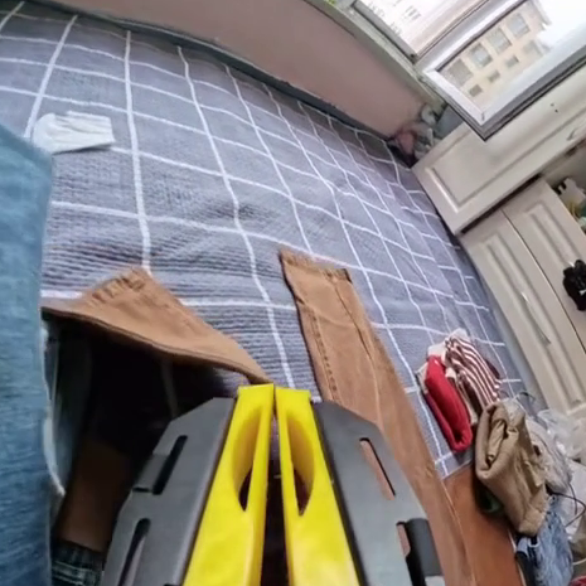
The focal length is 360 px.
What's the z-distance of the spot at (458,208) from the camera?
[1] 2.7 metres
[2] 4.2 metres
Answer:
[1]
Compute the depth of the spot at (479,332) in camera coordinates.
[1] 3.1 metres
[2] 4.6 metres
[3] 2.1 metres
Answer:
[3]
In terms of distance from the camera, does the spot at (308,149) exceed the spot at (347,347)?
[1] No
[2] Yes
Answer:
[2]
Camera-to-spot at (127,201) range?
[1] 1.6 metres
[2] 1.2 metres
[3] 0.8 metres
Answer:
[3]
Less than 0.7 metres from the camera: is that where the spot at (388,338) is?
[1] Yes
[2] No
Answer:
[2]
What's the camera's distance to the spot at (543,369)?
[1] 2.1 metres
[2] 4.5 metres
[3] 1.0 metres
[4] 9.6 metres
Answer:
[1]
